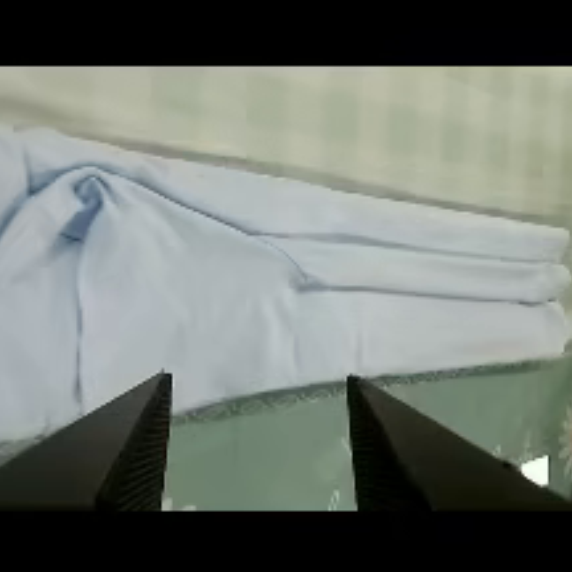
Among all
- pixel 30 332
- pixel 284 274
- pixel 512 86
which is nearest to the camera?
pixel 30 332

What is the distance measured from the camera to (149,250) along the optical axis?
42.6cm

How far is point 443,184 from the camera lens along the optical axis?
0.619m

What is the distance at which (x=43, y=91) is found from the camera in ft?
1.224

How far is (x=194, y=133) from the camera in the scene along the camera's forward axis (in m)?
0.440

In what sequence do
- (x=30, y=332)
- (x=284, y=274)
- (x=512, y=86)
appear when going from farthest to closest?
(x=512, y=86) > (x=284, y=274) > (x=30, y=332)

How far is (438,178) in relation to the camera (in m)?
0.614

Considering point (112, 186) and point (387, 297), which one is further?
point (387, 297)

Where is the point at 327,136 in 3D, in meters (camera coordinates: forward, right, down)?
(0.519, 0.033, -0.121)

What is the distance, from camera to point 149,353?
430 mm

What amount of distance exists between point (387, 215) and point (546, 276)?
0.277 metres

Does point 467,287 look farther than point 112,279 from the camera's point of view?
Yes

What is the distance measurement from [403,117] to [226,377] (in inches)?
11.27

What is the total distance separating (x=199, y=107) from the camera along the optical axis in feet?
1.448

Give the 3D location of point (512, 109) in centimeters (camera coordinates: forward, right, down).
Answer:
(68.5, 24.0, -18.7)

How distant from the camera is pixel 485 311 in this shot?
2.201 ft

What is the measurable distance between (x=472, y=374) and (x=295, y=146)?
31.7cm

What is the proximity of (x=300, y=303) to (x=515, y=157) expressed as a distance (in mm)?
333

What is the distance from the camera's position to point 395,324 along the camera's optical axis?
584mm

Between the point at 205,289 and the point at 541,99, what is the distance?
482mm

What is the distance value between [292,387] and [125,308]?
15.9cm

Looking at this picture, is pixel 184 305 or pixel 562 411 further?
pixel 562 411

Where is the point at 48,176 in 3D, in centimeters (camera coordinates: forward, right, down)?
(37.8, -14.2, -6.6)
